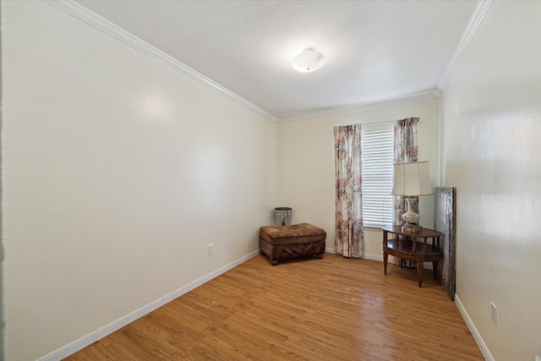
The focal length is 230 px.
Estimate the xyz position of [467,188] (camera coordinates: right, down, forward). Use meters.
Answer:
(1.67, 0.06, 1.96)

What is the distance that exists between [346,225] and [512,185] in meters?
2.51

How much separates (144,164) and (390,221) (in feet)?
11.2

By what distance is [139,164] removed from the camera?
2.13 meters

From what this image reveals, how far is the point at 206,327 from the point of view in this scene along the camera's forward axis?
1973mm

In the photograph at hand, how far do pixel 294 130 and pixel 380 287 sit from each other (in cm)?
283

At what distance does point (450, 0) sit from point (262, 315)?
2.91 meters

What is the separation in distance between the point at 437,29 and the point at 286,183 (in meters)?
2.99

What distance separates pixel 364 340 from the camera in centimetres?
182

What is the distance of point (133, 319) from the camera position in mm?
2055

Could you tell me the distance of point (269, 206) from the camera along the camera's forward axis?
4.19 m

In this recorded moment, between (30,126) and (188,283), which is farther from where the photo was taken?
(188,283)

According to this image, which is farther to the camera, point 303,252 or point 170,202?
point 303,252

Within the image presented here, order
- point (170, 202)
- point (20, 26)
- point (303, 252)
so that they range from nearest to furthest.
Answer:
point (20, 26)
point (170, 202)
point (303, 252)

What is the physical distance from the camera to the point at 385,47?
219 centimetres

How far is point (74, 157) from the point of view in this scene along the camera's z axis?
1701 millimetres

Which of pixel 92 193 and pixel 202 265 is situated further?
pixel 202 265

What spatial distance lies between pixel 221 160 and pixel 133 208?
50.7 inches

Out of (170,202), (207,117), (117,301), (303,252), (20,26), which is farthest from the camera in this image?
(303,252)

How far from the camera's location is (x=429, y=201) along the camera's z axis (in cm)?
320

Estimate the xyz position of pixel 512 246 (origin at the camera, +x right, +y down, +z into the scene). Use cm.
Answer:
(139, 38, 133)

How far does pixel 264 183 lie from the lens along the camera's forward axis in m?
4.04

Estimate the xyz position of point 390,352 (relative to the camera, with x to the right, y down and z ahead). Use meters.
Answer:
(0.87, 1.25, 1.69)
